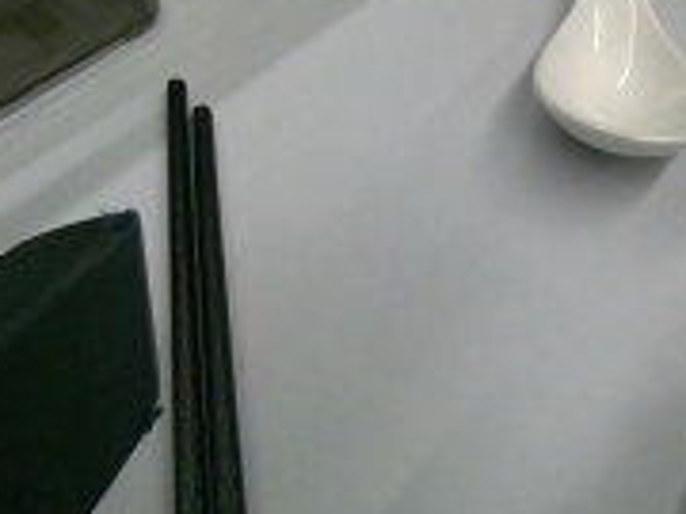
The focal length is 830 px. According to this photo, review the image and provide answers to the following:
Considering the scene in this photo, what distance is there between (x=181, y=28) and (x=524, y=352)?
4.79 inches

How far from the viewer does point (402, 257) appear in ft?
0.557

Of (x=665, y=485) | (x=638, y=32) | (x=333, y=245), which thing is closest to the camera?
(x=665, y=485)

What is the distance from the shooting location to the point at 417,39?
0.210 meters

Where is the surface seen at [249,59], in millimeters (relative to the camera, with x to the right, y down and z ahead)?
(-22, -49, 206)

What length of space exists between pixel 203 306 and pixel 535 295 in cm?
6.4

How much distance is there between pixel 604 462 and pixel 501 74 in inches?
4.00

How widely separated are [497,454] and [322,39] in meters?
0.116

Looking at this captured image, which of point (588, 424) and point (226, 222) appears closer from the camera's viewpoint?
point (588, 424)

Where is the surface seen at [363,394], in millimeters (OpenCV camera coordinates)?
(4, 24, 152)

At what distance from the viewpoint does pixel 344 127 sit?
191 mm

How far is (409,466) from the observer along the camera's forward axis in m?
0.144

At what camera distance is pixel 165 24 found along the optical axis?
0.704 ft

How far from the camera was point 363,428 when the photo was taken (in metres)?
0.148

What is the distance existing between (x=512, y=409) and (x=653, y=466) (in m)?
0.026

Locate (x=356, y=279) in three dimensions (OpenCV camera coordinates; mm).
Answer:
(3, 4, 167)

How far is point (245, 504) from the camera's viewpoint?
14.2 cm

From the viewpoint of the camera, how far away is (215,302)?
6.43 inches

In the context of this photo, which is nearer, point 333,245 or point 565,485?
point 565,485

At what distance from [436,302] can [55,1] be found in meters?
0.107

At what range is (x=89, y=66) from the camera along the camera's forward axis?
0.674ft

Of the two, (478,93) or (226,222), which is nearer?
(226,222)

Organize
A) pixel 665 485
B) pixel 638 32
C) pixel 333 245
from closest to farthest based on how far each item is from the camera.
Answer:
pixel 665 485
pixel 333 245
pixel 638 32
